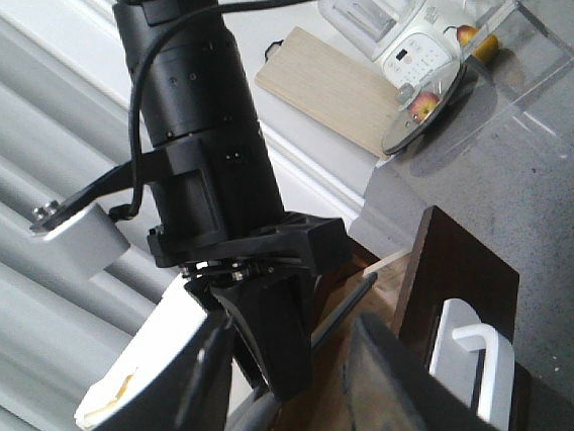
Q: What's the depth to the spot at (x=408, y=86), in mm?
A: 1058 mm
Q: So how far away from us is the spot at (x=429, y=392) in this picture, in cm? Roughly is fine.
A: 8 cm
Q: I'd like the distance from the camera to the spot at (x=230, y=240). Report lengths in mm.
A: 222 mm
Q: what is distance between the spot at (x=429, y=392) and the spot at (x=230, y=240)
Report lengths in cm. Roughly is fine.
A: 15 cm
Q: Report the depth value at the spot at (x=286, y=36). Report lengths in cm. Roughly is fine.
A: 134 cm
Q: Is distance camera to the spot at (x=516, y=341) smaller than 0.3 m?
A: No
